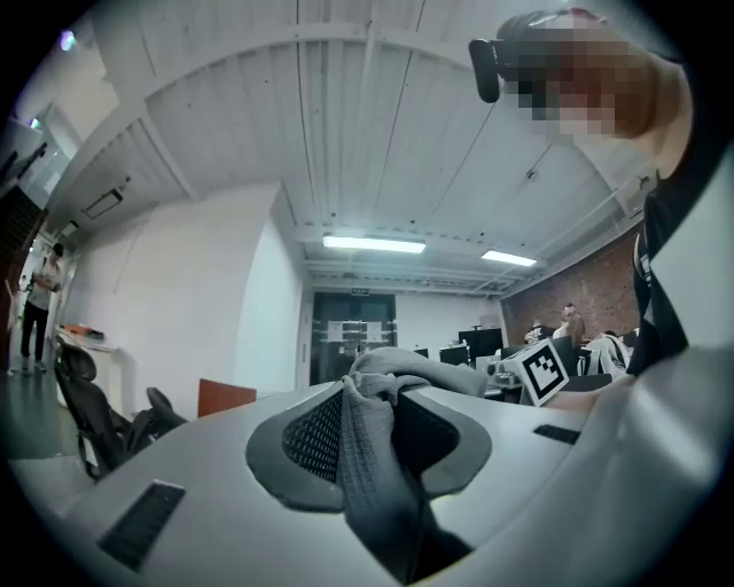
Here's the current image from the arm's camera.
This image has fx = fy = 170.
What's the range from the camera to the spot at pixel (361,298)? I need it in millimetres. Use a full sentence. Along the camera's viewing axis, the spot at pixel (361,298) is 4041 millimetres out.
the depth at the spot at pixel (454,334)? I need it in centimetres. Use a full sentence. From the lens, the spot at pixel (454,334) is about 388.9 centimetres away.
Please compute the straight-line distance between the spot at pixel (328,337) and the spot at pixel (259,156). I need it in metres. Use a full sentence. The real-world distance between the spot at pixel (328,337) and the spot at pixel (259,156) is approximately 3.288 metres.
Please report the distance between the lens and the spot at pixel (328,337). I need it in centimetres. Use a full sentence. From where the picture was taken, the spot at pixel (328,337) is about 363.7 centimetres away.
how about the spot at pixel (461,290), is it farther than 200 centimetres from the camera Yes.
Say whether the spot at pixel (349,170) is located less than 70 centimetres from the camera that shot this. No.
